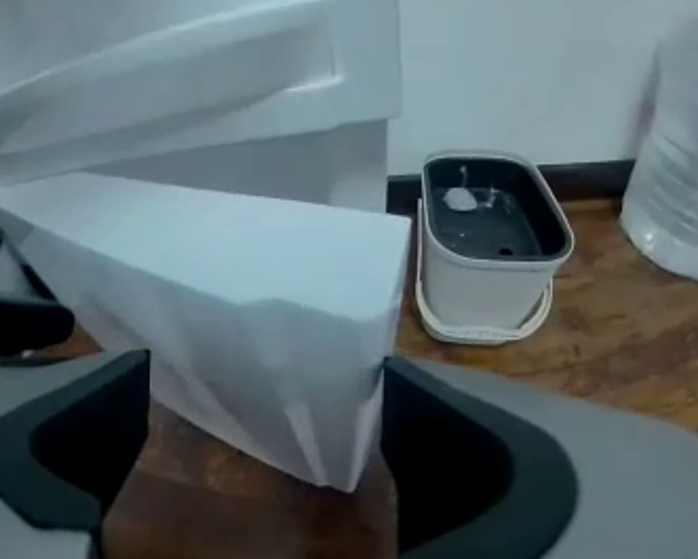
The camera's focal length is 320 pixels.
| the white tub at (492, 241) depth (from camera) | 41.9cm. |
| point (441, 230) depth estimate | 42.7cm. |
| point (494, 36) observed depth | 40.1cm. |
| point (49, 104) distance from lens | 8.0cm. |
| measured distance point (441, 230) to the white tub at (492, 241) | 6.8cm. |
| point-to-point distance point (494, 36)–point (435, 216) | 30.2cm. |
| point (435, 216) depth value | 44.0cm. |
| depth to point (117, 39) | 9.9cm. |
